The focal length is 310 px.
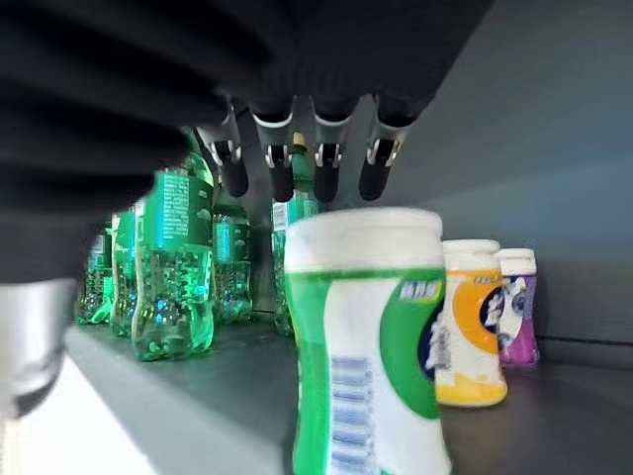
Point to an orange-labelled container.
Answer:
(467,322)

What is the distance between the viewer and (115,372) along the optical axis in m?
0.20

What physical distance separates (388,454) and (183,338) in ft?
0.66

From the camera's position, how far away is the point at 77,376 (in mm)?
194

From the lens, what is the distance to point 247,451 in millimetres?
105

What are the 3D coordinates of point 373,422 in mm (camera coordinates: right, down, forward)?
(17, 40, 75)

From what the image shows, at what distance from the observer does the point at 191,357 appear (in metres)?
0.24

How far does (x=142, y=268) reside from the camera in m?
0.24

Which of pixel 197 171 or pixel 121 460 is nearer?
pixel 121 460

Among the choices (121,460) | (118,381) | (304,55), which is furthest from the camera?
(118,381)

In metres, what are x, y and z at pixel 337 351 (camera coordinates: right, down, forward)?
(0.009, 0.024, 0.075)

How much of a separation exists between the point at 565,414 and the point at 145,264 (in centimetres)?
26.2

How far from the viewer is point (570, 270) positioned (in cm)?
22.4

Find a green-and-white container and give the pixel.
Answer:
[367, 341]

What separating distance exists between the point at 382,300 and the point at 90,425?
0.14 metres

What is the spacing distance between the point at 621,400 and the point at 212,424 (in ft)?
0.60

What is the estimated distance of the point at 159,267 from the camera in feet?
0.80

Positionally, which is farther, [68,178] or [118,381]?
[118,381]

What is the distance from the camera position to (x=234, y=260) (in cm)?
41.9
